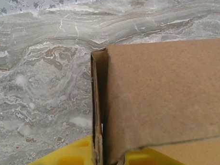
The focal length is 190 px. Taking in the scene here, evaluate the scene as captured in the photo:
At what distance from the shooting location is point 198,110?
6.9 centimetres

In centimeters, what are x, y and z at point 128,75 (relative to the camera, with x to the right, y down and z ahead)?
(0.8, -0.3, 8.6)

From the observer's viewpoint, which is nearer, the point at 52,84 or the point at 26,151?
the point at 26,151

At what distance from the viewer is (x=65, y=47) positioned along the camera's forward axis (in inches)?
11.91

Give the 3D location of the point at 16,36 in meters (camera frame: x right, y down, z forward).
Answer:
(-0.160, -0.080, 0.313)

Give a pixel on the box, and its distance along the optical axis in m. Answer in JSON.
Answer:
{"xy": [172, 91], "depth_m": 0.076}

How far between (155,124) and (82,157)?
3.0 centimetres

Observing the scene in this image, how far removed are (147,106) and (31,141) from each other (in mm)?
186

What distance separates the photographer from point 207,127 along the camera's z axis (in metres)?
0.063

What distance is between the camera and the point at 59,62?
0.931 ft

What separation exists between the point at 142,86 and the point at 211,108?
0.027 metres

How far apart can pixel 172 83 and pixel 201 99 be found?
13mm

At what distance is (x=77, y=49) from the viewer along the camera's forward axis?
301mm

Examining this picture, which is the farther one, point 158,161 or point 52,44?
point 52,44

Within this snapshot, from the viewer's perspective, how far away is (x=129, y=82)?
81mm

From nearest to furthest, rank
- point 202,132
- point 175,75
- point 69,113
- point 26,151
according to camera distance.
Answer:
point 202,132 → point 175,75 → point 26,151 → point 69,113

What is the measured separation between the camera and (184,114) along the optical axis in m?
0.068

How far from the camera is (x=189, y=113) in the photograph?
2.66 inches
